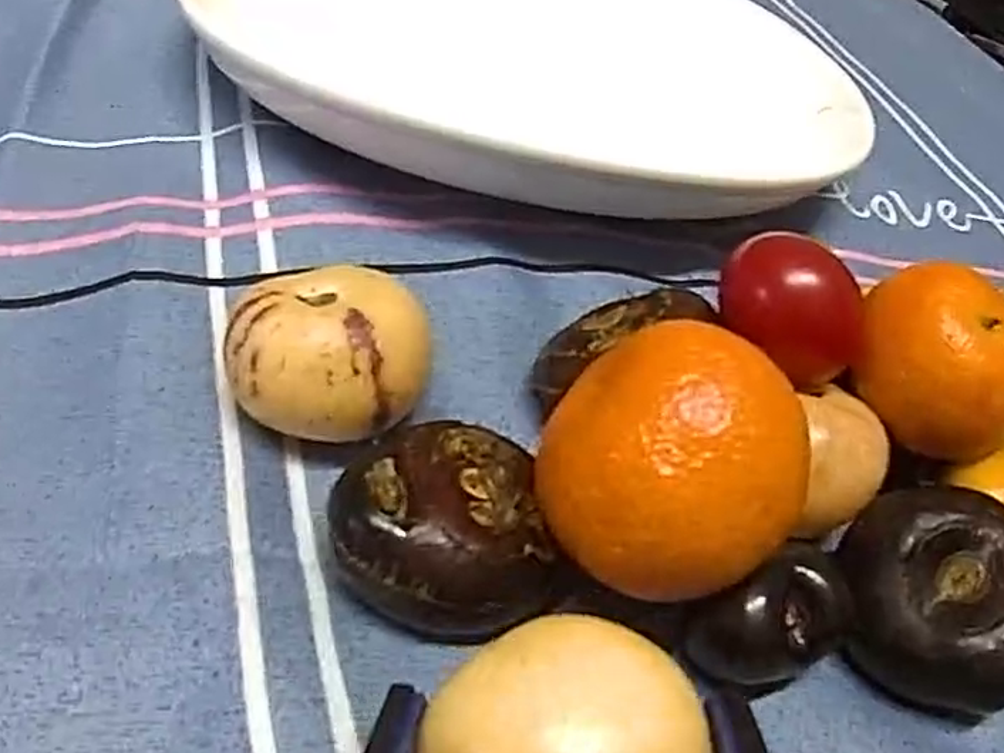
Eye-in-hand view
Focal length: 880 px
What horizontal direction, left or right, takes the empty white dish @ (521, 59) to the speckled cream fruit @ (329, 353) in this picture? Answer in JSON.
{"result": "left"}

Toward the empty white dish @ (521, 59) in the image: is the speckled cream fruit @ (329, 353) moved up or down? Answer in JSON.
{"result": "up"}

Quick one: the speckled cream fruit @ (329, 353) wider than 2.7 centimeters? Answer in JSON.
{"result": true}

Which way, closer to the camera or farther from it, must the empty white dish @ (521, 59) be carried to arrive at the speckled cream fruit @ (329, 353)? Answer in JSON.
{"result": "closer"}

